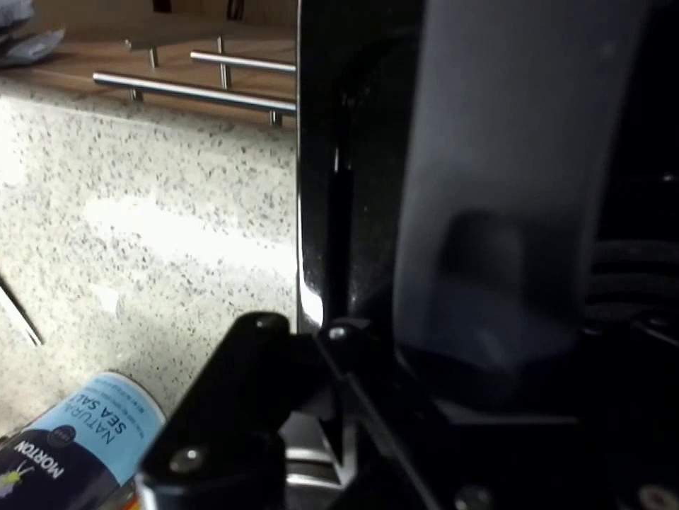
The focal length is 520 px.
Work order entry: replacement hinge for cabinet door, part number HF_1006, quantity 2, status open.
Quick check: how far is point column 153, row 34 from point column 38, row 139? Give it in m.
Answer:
0.446
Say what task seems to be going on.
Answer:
A gripper working at a kitchen counter
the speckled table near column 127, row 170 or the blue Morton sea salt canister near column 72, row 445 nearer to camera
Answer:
speckled table
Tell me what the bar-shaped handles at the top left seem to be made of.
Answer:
Shiny metal
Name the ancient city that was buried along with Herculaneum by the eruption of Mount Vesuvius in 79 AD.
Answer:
The city was Pompeii.
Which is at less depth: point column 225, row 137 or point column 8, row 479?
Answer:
point column 225, row 137
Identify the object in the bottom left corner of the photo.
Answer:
It is a canister of Morton natural sea salt.
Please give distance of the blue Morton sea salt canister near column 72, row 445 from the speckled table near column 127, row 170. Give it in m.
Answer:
0.206
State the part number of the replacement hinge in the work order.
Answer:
The part number of the replacement hinge is HF_1006.
